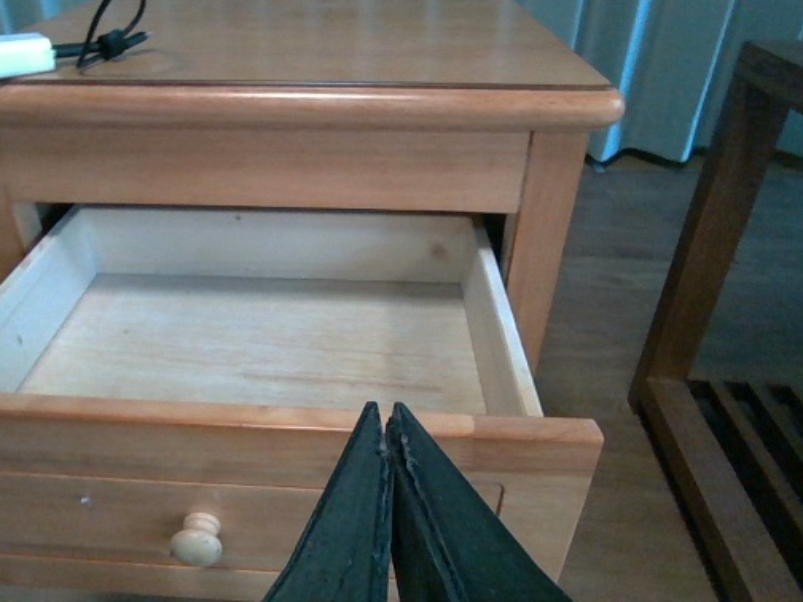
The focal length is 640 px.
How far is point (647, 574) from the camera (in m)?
0.649
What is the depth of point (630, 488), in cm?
74.2
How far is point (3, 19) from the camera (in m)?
1.464
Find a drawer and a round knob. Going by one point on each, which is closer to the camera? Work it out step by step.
Drawer: pixel (169, 363), depth ≈ 47.9 cm
Round knob: pixel (195, 545), depth ≈ 30.3 cm
Comparison: 30.3 < 47.9
Answer: round knob
